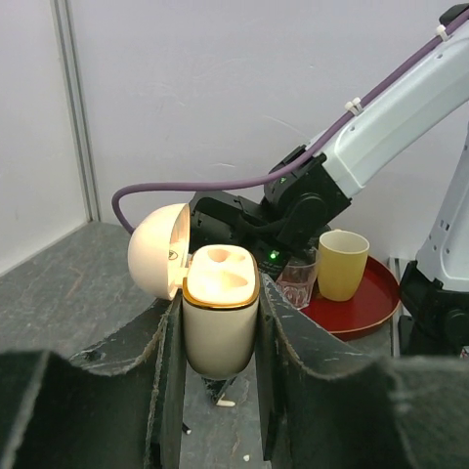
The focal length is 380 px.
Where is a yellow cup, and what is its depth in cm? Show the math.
Pixel: (344, 249)
Endpoints: (342, 300), (344, 231)
Apparent span = √((344 - 342)² + (300 - 231)²) = 69 px
Physical span ≈ 11.8 cm
Depth = focal length × physical span / apparent span = 380 × 11.8 / 69 = 65.0 cm
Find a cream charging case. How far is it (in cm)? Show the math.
Pixel: (218, 283)
Endpoints: (155, 211), (251, 354)
Apparent span = √((251 - 155)² + (354 - 211)²) = 172 px
Physical span ≈ 5.1 cm
Depth = focal length × physical span / apparent span = 380 × 5.1 / 172 = 11.3 cm
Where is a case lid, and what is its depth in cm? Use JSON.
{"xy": [159, 241], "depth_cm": 10.6}
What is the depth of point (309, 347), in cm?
8.2
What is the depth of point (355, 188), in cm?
35.9
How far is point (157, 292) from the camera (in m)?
0.11
